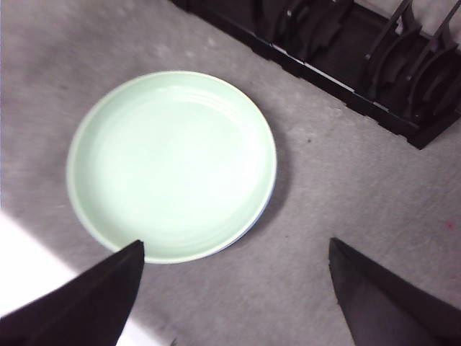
If you stood in front of the camera looking at it, would the black plate rack at (396, 73) be on your left?

yes

Suppose the picture is rotated 270 degrees counterclockwise. Is the black plate rack at (396, 73) then in the bottom or top half?

bottom

